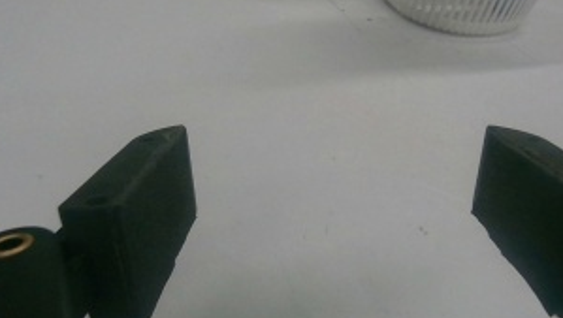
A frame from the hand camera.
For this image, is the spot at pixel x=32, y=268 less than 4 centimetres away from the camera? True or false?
False
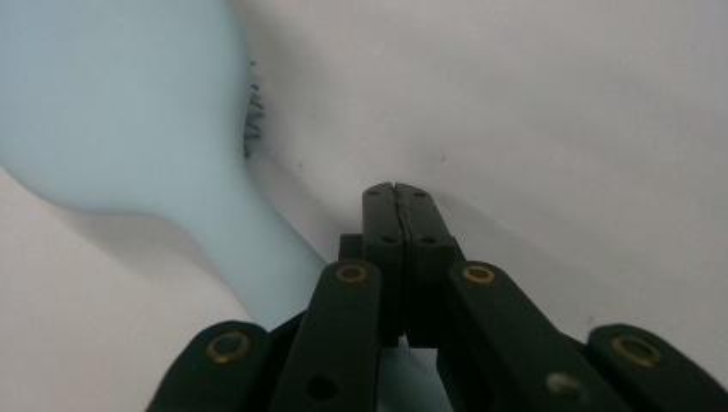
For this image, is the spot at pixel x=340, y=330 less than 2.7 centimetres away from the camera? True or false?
False
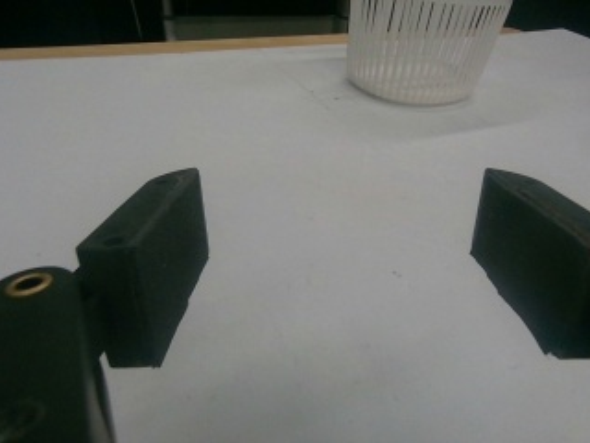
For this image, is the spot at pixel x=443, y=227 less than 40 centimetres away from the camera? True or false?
True
